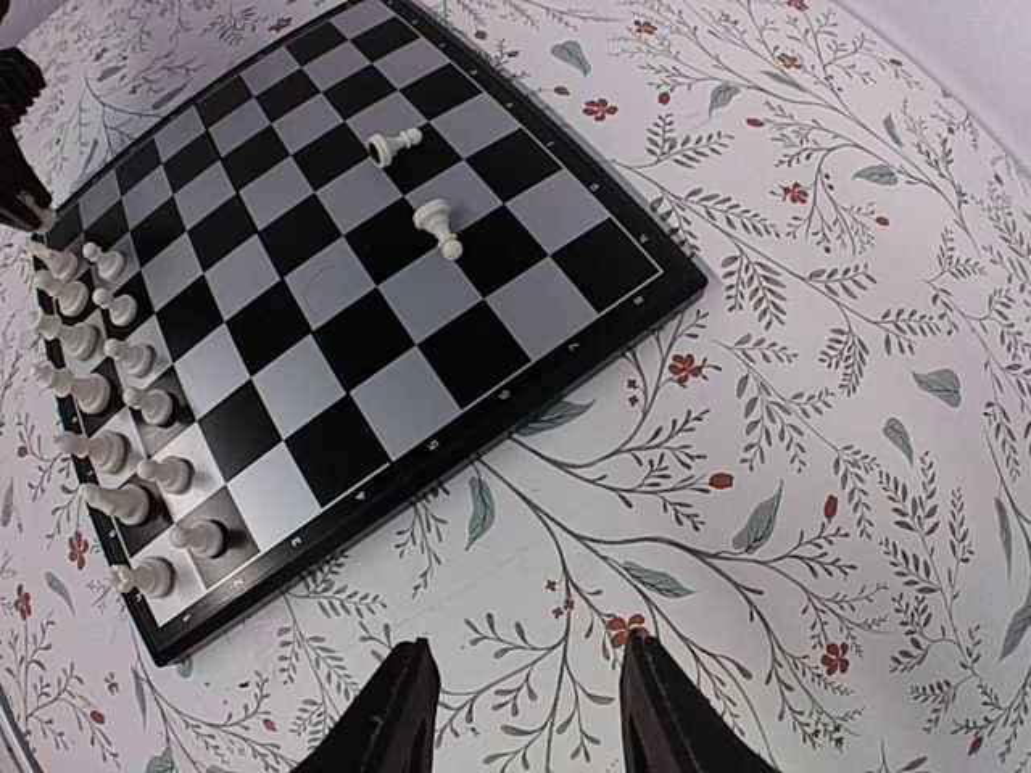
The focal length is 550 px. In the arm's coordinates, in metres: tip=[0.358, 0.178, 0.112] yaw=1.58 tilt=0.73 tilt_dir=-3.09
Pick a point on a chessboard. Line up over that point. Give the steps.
Chessboard: at (339, 363)
Where the gripper would land: (537, 603)
Offset right in the picture: about -0.074 m
Offset up in the picture: about 0.092 m
Picture right, in the arm's axes = (cos(yaw), sin(yaw)) = (cos(1.58), sin(1.58)) = (-0.009, 1.000)
Picture up, in the arm's axes = (-sin(yaw), cos(yaw)) = (-1.000, -0.009)
Move = offset right * picture right + offset up * picture up = -0.074 * (-0.009, 1.000) + 0.092 * (-1.000, -0.009) = (-0.091, -0.075) m
New position = tip + move = (0.358, 0.178) + (-0.091, -0.075) = (0.267, 0.103) m
Length of the move = sqrt((-0.091)^2 + (-0.075)^2) = 0.118 m
Lined up already (within 0.02 m)? 0.118 >= 0.02, so no
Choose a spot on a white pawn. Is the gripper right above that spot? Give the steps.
White pawn: at (430, 216)
Where the gripper would land: (537, 603)
Offset right in the picture: about -0.036 m
Offset up in the picture: about 0.146 m
Picture right, in the arm's axes = (cos(yaw), sin(yaw)) = (cos(1.58), sin(1.58)) = (-0.009, 1.000)
Picture up, in the arm's axes = (-sin(yaw), cos(yaw)) = (-1.000, -0.009)
Move = offset right * picture right + offset up * picture up = -0.036 * (-0.009, 1.000) + 0.146 * (-1.000, -0.009) = (-0.146, -0.037) m
New position = tip + move = (0.358, 0.178) + (-0.146, -0.037) = (0.212, 0.141) m
Length of the move = sqrt((-0.146)^2 + (-0.037)^2) = 0.151 m
Lined up (within 0.02 m)? 0.151 >= 0.02, so no
